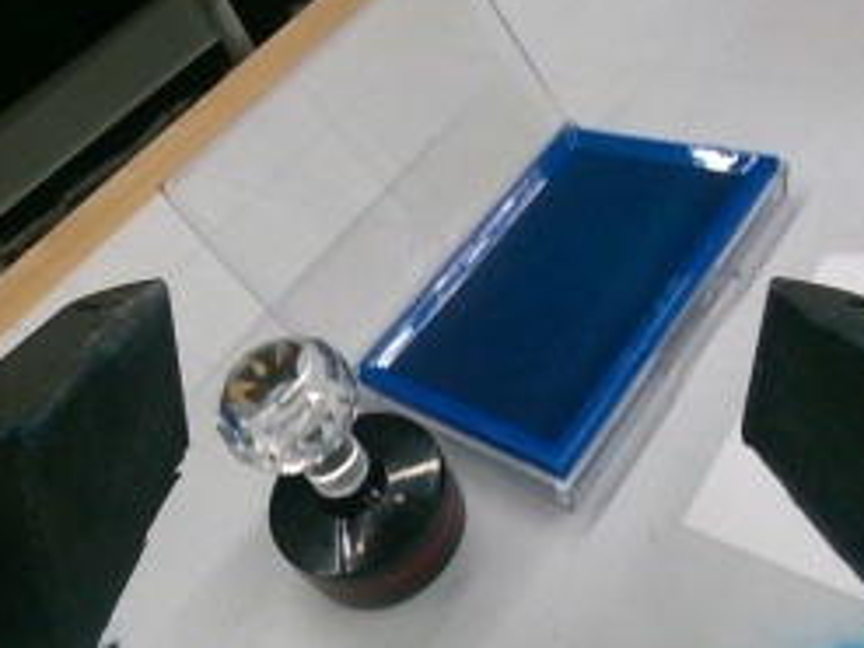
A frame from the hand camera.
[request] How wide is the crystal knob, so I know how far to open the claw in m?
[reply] 0.030 m
